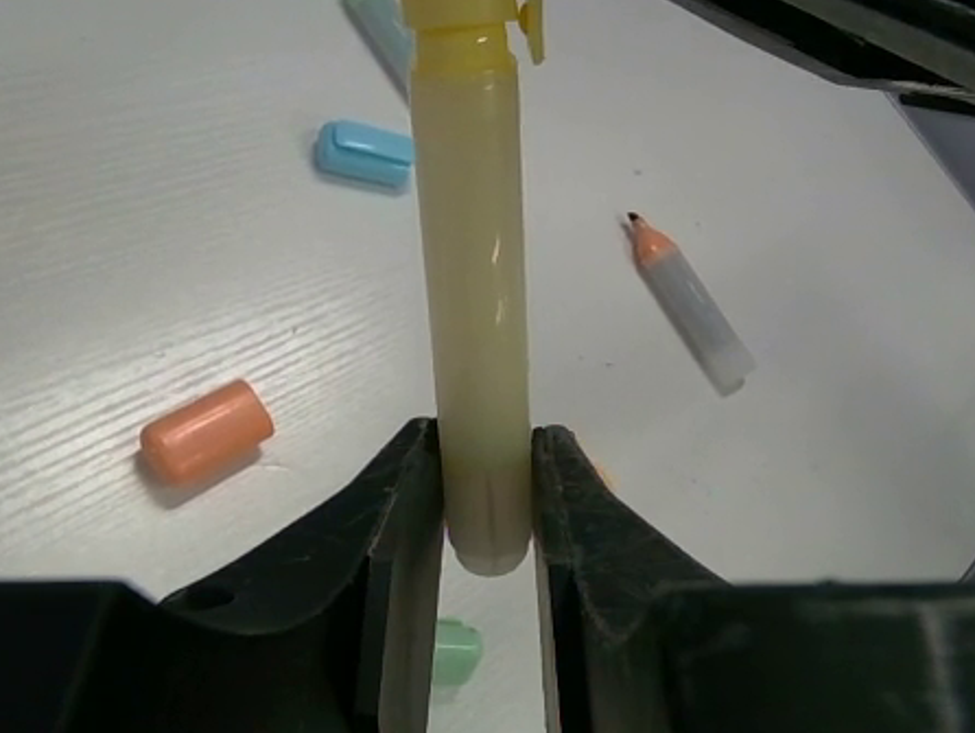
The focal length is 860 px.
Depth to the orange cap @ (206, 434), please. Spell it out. Twenty-eight centimetres.
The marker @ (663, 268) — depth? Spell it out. Forty-four centimetres.
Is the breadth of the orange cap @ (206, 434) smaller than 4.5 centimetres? Yes.
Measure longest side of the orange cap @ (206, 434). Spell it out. Four centimetres.
